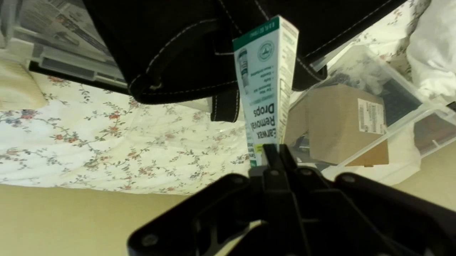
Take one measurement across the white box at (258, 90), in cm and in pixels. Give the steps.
True size: about 3.6 cm
Edge pixels: (239, 88), (291, 94)
Apparent size = sqrt((291 - 239)^2 + (94 - 88)^2) = 52 px
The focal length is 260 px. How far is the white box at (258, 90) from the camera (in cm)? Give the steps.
Distance = focal length * true size / apparent size = 260 * 3.6 / 52 = 18.0 cm
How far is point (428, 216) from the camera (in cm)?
9.5
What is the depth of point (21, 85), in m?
0.479
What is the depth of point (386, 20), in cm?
61.0
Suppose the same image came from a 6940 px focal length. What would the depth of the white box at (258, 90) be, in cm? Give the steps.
Distance = focal length * true size / apparent size = 6940 * 3.6 / 52 = 480.5 cm
